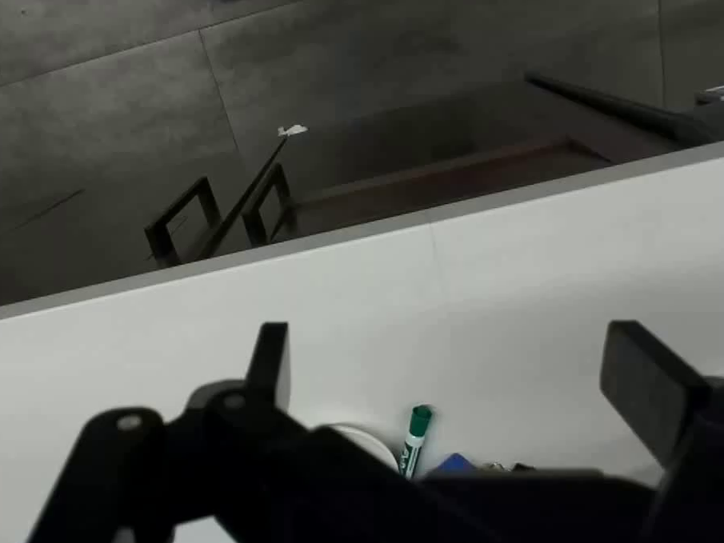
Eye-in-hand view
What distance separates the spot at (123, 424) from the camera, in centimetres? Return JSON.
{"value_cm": 10.3}

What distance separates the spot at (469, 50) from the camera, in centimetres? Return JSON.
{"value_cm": 123.5}

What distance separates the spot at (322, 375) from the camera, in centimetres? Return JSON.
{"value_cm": 53.8}

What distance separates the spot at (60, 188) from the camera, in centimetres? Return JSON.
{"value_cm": 134.5}

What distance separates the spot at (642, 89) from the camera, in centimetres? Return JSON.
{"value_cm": 126.2}

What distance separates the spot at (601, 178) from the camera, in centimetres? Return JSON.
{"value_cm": 47.0}

